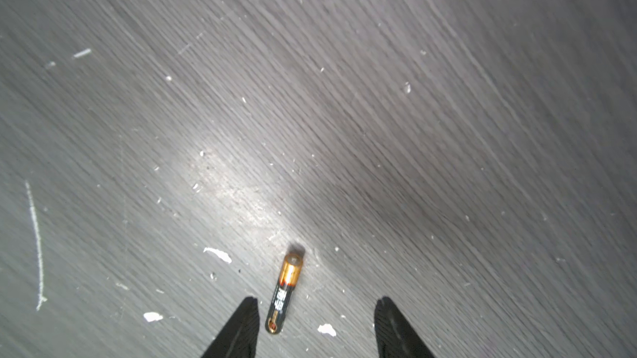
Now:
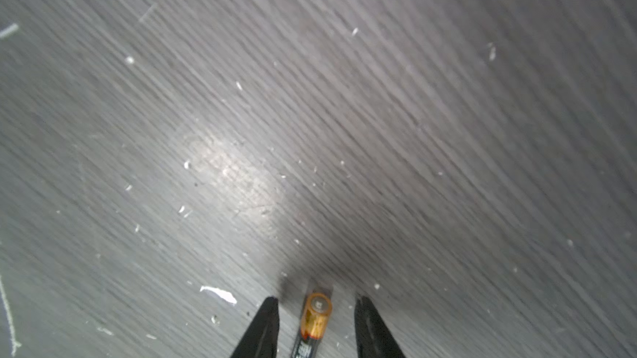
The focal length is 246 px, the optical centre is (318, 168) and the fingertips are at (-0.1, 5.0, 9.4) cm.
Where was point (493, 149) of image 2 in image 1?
[412, 150]
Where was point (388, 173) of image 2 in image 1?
[344, 164]
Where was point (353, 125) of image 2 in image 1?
[320, 130]
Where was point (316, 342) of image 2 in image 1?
[290, 288]
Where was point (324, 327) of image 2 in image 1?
[297, 277]
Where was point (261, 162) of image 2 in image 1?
[256, 153]
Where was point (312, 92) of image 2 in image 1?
[293, 106]
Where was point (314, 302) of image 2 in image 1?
[290, 258]
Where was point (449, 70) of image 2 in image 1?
[382, 98]
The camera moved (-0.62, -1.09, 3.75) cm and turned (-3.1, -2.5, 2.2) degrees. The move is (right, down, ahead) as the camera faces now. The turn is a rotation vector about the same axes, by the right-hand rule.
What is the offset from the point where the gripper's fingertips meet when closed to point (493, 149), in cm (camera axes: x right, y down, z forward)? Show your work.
In image 1: (412, 150)
Lens distortion: small
Corrected for the turn = (412, 150) rotated by (3.1, 2.5, -2.2) degrees = (424, 132)
Disparity in x = 424 - 493 = -69 px
Pixels from centre = 424 - 318 = 106 px
Depth = (focal length * move right - pixels from centre * move ahead) / disparity = (246 * (-0.62) - 106 * 3.75) / (-69) = (-152.52 - 397.5) / (-69) = -550.02 / (-69) = 8.0 cm
Right of the camera = (x - centre x) * depth / focal length = (493 - 318) * 8.0 / 246 = 5.7 cm
Down from the camera = (y - centre y) * depth / focal length = (149 - 168) * 8.0 / 246 = -0.6 cm
Offset = (right, down, depth) - fingertips = (5.7, -0.6, 8.0) - (-0.1, 5.0, 9.4) = (5.8, -5.6, -1.4) cm
Would closing now pinch that exact spot? no
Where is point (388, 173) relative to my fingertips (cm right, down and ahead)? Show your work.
In image 1: (344, 164)
Lens distortion: small
Corrected for the turn = (344, 164) rotated by (3.1, 2.5, -2.2) degrees = (355, 149)
Disparity in x = 355 - 388 = -33 px
Pixels from centre = 355 - 318 = 37 px
Depth = (focal length * move right - pixels from centre * move ahead) / disparity = (246 * (-0.62) - 37 * 3.75) / (-33) = (-152.52 - 138.75) / (-33) = -291.27 / (-33) = 8.8 cm
Right of the camera = (x - centre x) * depth / focal length = (388 - 318) * 8.8 / 246 = 2.5 cm
Down from the camera = (y - centre y) * depth / focal length = (173 - 168) * 8.8 / 246 = 0.2 cm
Offset = (right, down, depth) - fingertips = (2.5, 0.2, 8.8) - (-0.1, 5.0, 9.4) = (2.6, -4.8, -0.6) cm
Would closing now pinch that exact spot? no
